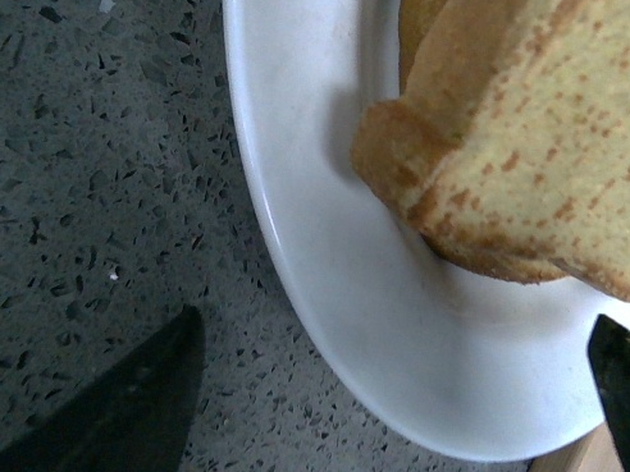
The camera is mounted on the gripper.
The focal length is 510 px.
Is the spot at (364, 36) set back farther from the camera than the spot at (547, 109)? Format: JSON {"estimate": true}
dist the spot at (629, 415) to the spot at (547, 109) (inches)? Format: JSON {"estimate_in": 2.3}
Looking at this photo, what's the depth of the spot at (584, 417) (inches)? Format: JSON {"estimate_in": 5.4}
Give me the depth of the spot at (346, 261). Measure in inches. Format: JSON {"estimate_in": 3.4}
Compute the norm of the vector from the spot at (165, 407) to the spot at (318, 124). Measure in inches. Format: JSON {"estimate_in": 2.0}
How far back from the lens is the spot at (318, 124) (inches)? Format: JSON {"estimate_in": 3.1}
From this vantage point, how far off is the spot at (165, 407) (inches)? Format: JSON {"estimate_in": 3.3}
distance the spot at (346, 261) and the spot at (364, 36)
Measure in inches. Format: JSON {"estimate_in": 1.5}
